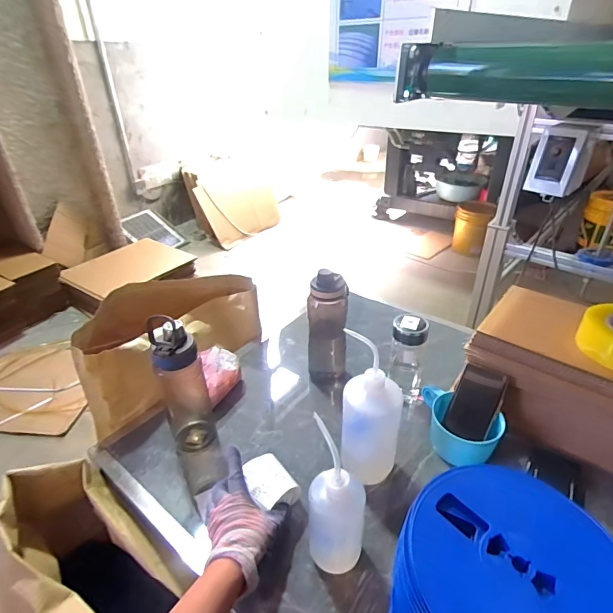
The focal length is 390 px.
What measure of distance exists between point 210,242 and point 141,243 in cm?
42.6

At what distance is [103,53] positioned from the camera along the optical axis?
2.08m

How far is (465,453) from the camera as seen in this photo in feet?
2.18

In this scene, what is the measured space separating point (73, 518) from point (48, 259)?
4.179ft

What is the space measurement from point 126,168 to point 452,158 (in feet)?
5.84

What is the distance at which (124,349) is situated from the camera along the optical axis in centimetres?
69.8

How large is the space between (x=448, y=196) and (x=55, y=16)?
7.638ft

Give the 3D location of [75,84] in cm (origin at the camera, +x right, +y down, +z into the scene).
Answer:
(-111.6, -107.0, 190.3)

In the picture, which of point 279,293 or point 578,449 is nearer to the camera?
point 578,449

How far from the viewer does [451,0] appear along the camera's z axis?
4.554 feet

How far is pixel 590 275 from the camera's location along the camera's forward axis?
1092mm

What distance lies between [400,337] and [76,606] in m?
0.63

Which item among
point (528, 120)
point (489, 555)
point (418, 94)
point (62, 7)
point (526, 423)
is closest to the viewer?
point (489, 555)

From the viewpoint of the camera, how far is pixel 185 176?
7.794 feet

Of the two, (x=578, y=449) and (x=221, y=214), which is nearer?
(x=578, y=449)

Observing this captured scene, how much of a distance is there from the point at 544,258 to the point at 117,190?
196.4cm

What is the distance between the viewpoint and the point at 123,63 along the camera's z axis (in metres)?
2.18

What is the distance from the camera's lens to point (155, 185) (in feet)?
7.63

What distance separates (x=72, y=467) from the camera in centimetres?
62.3

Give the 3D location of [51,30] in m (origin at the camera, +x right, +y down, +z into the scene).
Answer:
(-1.182, -1.279, 1.826)

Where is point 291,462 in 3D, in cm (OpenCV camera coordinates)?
(-2.5, 26.3, 66.8)

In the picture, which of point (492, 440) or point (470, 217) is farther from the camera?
point (470, 217)

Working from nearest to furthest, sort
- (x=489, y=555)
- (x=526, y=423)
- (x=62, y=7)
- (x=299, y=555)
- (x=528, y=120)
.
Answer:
(x=489, y=555)
(x=299, y=555)
(x=526, y=423)
(x=528, y=120)
(x=62, y=7)
